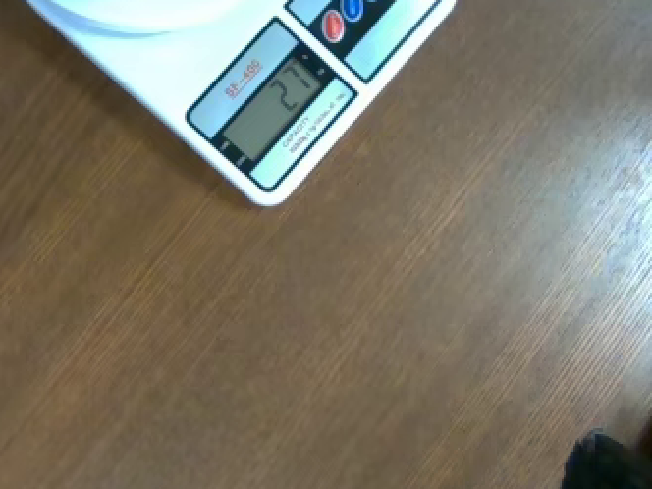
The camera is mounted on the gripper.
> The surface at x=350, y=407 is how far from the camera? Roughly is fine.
Roughly 0.32 metres
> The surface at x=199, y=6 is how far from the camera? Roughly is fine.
Roughly 0.29 metres
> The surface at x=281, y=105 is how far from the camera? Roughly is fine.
Roughly 0.31 metres
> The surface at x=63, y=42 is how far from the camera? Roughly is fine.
Roughly 0.31 metres
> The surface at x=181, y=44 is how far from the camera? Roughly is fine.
Roughly 0.30 metres
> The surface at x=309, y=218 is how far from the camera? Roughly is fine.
Roughly 0.32 metres
